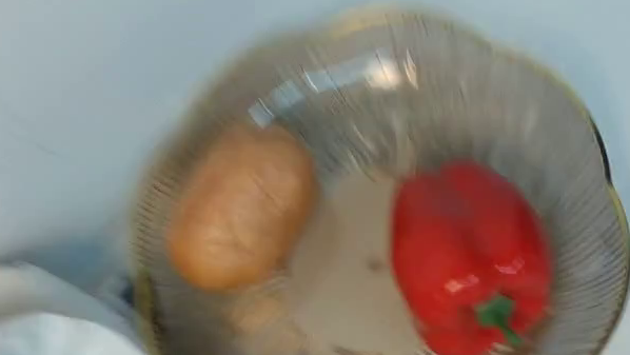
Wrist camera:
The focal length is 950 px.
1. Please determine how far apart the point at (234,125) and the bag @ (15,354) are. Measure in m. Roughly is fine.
0.16 meters.
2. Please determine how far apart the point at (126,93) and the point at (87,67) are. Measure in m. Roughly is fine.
0.03 meters.
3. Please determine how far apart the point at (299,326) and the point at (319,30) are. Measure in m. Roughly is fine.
0.15 meters.
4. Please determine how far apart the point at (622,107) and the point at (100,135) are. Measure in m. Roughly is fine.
0.26 meters.
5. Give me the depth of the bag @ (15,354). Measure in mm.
428 millimeters.
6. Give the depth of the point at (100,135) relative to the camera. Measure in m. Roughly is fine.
0.44 meters.
